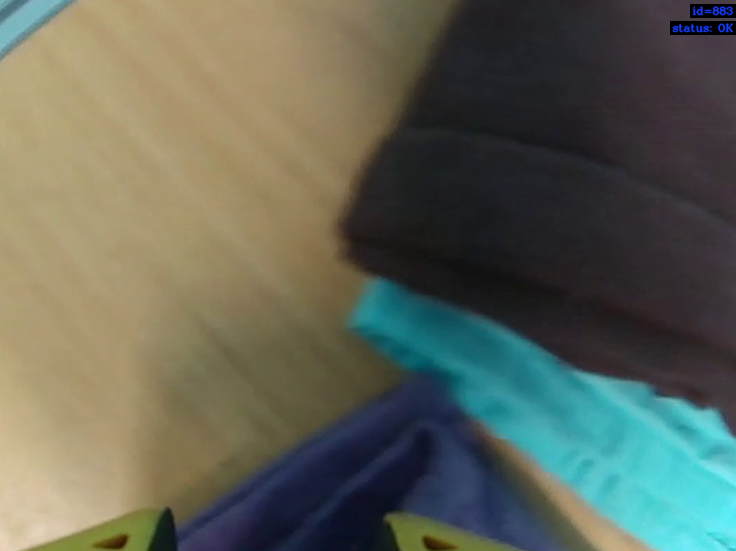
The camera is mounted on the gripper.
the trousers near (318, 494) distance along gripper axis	2.4cm.
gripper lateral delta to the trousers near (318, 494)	Right 0.6cm.
